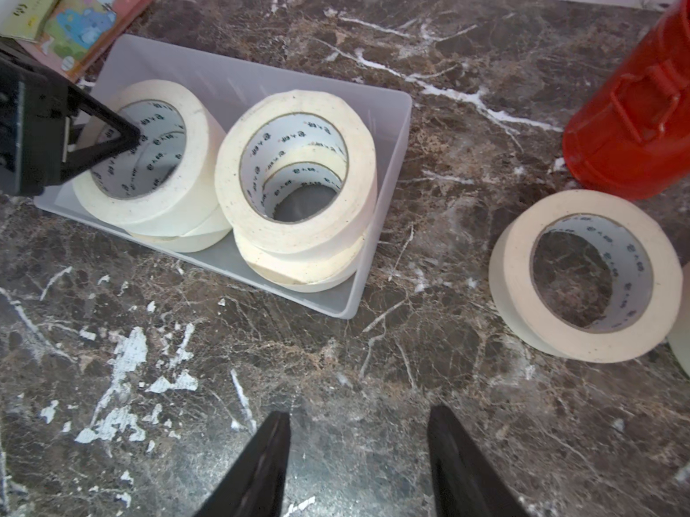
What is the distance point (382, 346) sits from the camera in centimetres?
25.1

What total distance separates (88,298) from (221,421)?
18.2cm

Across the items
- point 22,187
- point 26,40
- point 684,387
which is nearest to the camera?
point 22,187

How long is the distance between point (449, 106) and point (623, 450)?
0.299 meters

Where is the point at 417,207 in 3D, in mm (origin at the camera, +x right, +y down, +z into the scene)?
(67, -44, 272)

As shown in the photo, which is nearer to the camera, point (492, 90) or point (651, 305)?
point (651, 305)

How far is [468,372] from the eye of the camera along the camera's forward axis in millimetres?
237

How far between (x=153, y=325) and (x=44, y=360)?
115mm

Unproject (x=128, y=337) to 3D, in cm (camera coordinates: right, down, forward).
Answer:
(-20.5, 7.0, 28.6)

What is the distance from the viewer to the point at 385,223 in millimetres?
273

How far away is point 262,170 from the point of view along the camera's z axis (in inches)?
9.70

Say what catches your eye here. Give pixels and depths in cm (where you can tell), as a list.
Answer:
- red pot [665,109]: 17.1 cm
- storage box [386,146]
- worktop [345,361]: 25.2 cm

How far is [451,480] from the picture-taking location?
7.1cm

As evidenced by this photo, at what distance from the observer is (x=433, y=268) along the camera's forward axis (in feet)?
0.847

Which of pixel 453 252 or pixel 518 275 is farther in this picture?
pixel 453 252

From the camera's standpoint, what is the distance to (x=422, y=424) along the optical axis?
9.20 inches

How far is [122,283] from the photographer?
0.979 feet

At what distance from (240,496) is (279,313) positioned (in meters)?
0.211
